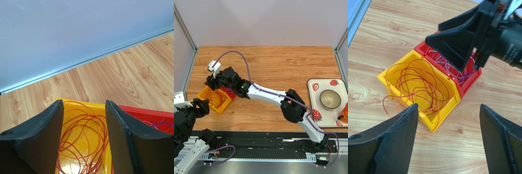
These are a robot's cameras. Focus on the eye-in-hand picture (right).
Operator: how far left or right do the fingers have to go to be in line with the yellow bin @ (388, 75)
(in centimetres)
Robot: Left 14.5 cm.
Operator: If the end effector travels 10 cm straight along where it's pointed, does it stop short of the yellow bin @ (388, 75)?
Robot: Yes.
Operator: From the fingertips, how far forward (along the gripper axis) is the red bin @ (473, 78), in centimetres?
Robot: 24.8 cm.
Operator: Estimate the left/right move needed to align the gripper with the red bin @ (473, 78). (in centimetres)
Robot: Right 7.1 cm.
